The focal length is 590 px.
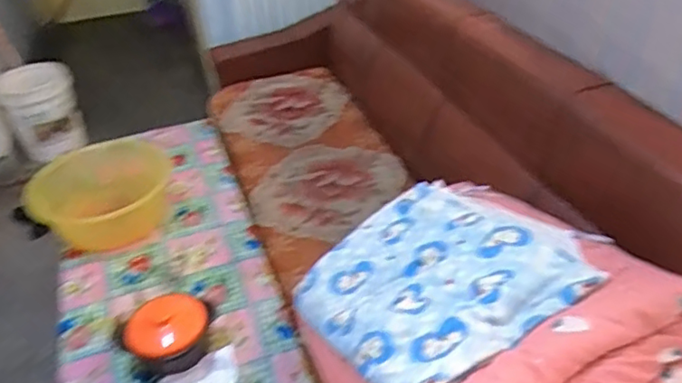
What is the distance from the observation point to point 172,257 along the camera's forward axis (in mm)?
1440

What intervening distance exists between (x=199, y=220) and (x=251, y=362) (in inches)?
21.03

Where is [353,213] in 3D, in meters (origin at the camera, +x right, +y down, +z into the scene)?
(0.037, 0.067, 1.767)

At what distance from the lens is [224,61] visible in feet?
7.536

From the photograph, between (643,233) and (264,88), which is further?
(264,88)

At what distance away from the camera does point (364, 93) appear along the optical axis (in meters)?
2.055

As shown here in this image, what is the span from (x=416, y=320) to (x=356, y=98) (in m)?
1.309

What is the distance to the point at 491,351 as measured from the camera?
816 mm

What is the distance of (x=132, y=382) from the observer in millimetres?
1159

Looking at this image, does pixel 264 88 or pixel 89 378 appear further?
pixel 264 88

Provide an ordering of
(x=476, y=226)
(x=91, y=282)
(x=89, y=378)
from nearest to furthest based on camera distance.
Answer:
(x=476, y=226)
(x=89, y=378)
(x=91, y=282)

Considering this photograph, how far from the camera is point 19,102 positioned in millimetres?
2602

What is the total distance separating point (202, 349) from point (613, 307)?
79.3 cm

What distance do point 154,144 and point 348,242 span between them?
82.5cm

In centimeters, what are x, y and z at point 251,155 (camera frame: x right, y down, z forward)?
(-30.7, -12.3, 201.6)

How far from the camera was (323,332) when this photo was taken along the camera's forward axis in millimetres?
1051

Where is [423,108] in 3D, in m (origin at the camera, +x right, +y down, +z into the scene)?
(0.260, -0.260, 1.842)

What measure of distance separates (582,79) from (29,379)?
5.707 feet

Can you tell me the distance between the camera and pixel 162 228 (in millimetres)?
1548

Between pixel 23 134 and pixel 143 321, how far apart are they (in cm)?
164.3

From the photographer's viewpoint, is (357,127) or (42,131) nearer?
(357,127)

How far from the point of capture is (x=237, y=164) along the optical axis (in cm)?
194.4

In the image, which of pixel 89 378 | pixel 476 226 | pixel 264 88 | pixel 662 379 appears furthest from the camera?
pixel 264 88
